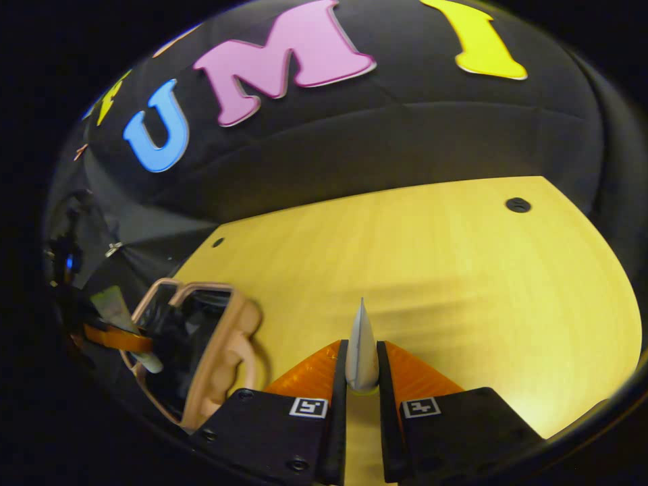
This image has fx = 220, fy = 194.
The camera depth at point column 472, row 358 is 154 mm.
The camera depth at point column 310, row 298 is 326 mm.
The camera depth at point column 303, row 375 is 87 mm.
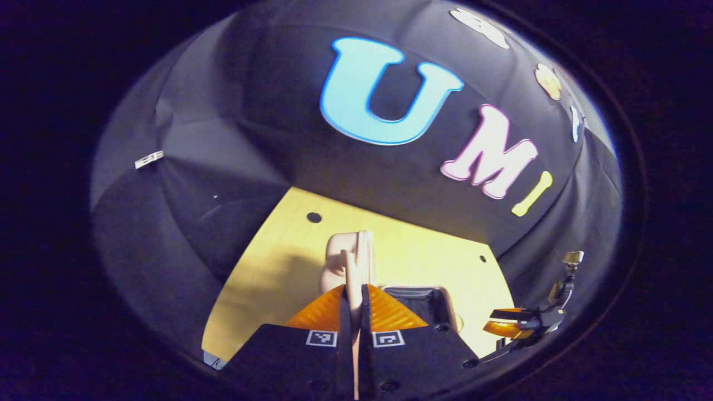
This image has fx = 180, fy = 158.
The camera depth at point column 364, row 287 is 129 mm.
The camera depth at point column 223, row 214 is 498 mm.
The camera depth at point column 314, row 158 is 517 mm.
